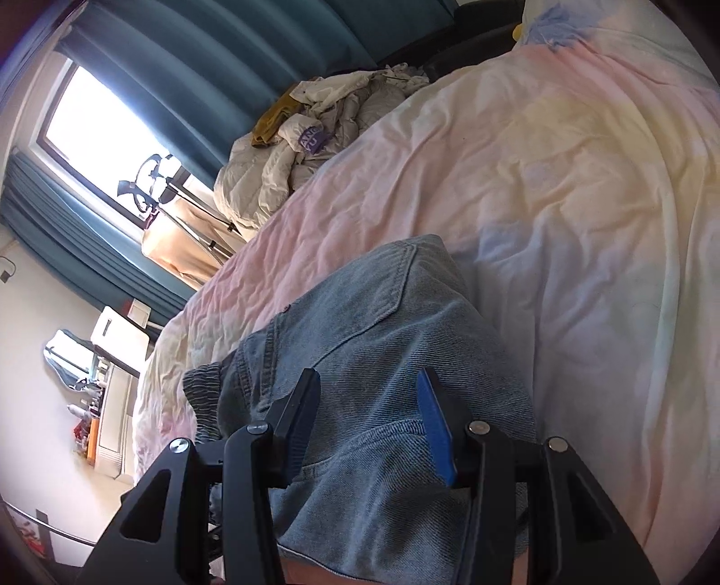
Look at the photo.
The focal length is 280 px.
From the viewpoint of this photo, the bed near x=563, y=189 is 21.2 centimetres away.
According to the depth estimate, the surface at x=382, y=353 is 15.0 centimetres from the camera.
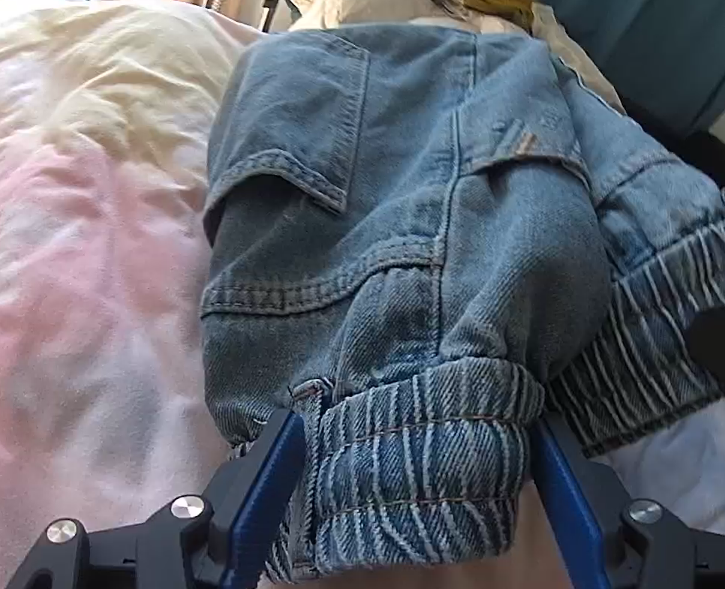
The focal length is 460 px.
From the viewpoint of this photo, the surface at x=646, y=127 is 148.1 centimetres away.
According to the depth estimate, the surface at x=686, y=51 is 124.9 centimetres from the camera.
